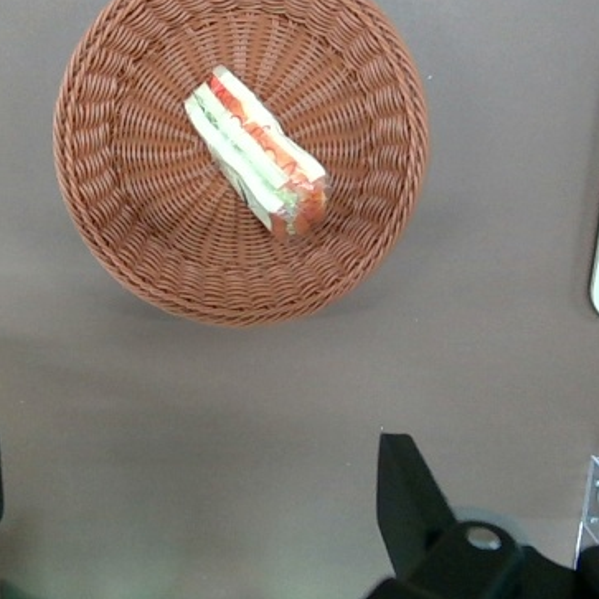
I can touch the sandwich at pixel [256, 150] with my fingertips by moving 2.4 centimetres right, 6.4 centimetres up and 30.6 centimetres forward.
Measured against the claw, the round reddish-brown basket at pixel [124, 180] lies left.
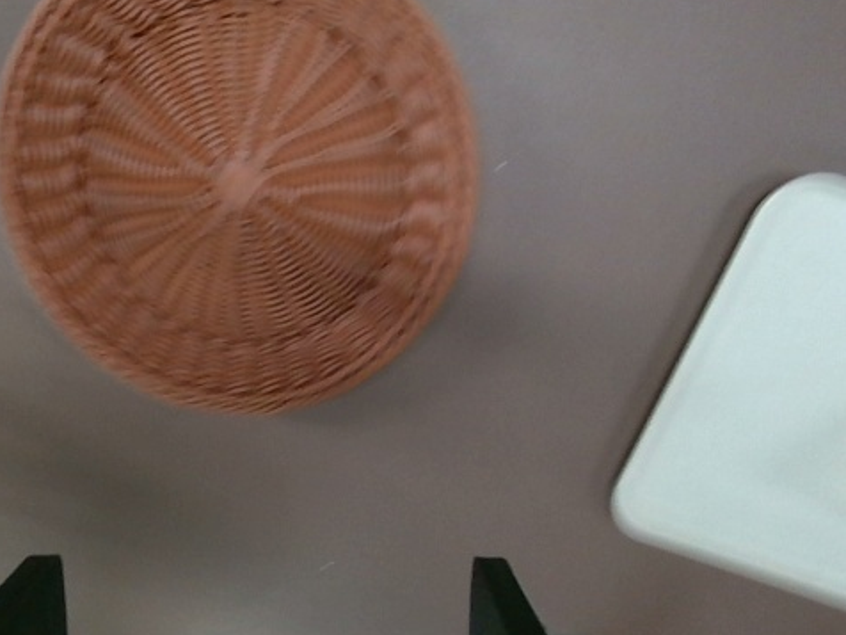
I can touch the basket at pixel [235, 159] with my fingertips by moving 4.4 centimetres left, 12.4 centimetres up and 30.9 centimetres forward.
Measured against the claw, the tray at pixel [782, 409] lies right.
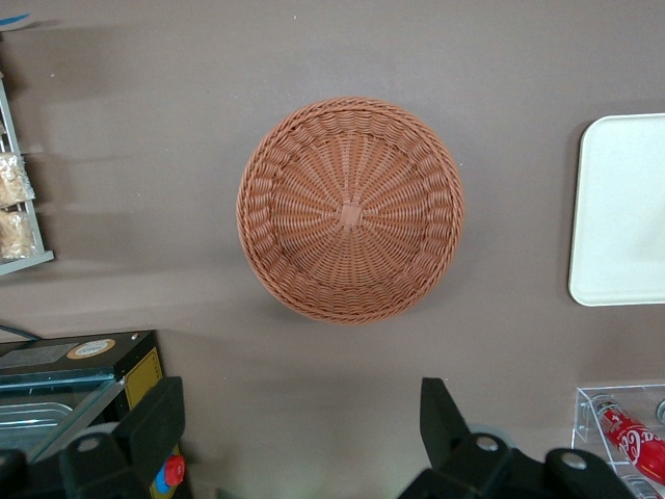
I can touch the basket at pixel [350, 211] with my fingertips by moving 3.6 centimetres right, 4.5 centimetres up and 41.0 centimetres forward.
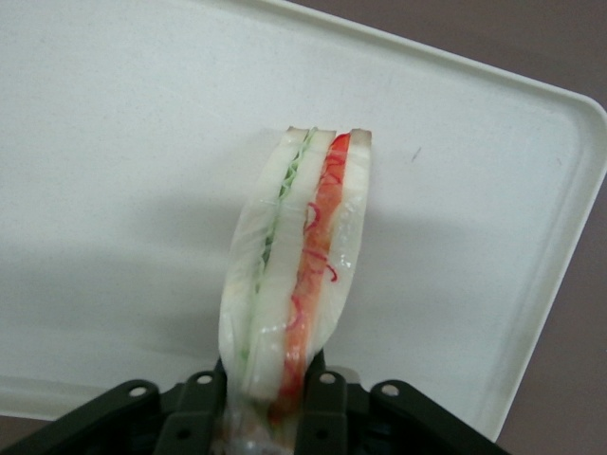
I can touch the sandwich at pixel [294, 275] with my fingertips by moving 0.8 centimetres right, 4.1 centimetres up and 2.4 centimetres back.
